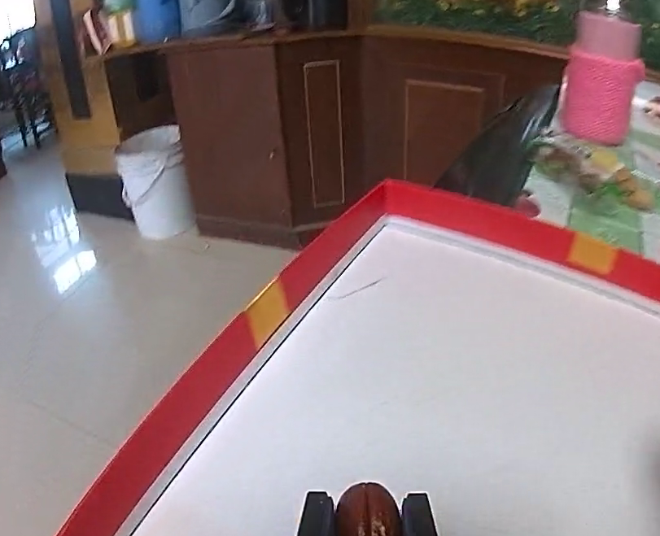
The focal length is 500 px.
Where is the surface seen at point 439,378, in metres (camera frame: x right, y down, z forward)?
(0.045, 0.045, 0.200)

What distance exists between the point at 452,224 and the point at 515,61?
3.784 feet

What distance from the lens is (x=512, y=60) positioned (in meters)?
1.213

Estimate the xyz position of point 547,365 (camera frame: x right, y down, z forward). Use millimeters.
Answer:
(96, 41, 205)

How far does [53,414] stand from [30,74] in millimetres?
3276

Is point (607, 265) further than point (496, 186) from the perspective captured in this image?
No

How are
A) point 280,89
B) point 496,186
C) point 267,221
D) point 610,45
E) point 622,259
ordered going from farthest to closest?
point 267,221 → point 280,89 → point 610,45 → point 496,186 → point 622,259

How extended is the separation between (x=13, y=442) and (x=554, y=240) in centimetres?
137.2

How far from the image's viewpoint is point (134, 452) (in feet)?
0.479

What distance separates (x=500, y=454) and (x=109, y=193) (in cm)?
215.7

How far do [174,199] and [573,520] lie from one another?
183.5cm

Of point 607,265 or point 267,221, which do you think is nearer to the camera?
point 607,265

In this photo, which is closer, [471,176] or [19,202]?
[471,176]

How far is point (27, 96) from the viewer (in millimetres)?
3344

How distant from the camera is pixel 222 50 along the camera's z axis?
1.382m

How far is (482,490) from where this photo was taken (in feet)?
0.513

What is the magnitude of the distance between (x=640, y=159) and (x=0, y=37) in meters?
4.611

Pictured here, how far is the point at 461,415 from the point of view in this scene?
0.184m

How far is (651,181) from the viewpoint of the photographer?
1.346 ft

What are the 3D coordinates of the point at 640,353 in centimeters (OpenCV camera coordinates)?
(15.3, 3.6, 21.1)

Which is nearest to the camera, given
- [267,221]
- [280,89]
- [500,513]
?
[500,513]

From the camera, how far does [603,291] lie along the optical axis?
246 mm

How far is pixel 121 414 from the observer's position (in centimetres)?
116.2
